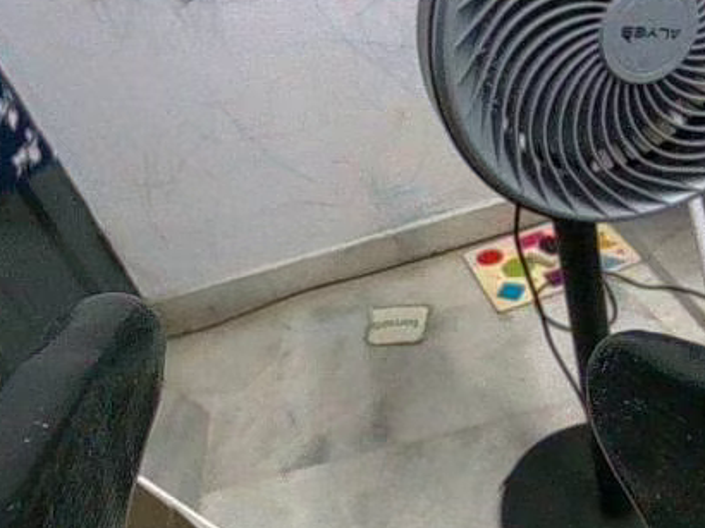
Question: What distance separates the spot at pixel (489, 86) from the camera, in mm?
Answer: 438 millimeters

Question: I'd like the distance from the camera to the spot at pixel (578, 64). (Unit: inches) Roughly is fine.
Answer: 17 inches

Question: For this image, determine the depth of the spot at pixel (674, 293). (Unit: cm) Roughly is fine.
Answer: 110 centimeters

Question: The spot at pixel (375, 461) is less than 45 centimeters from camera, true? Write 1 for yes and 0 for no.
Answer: 0

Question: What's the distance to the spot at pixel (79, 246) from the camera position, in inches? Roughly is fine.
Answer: 48 inches

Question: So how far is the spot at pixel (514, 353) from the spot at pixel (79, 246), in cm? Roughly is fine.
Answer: 76 centimeters

